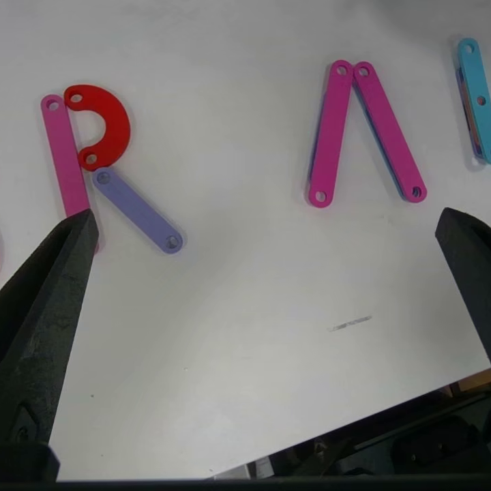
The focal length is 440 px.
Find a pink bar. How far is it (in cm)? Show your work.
Location: (389, 134)
Edge pixels: (358, 62), (419, 202)
Apparent size = sqrt((419 - 358)**2 + (202 - 62)**2) = 153 px
Real size ~ 13.3 cm
Depth = focal length * real size / apparent size = 440 * 13.3 / 153 = 38.2 cm
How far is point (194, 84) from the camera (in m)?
0.366
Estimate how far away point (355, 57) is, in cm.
39.3
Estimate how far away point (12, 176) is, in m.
0.333
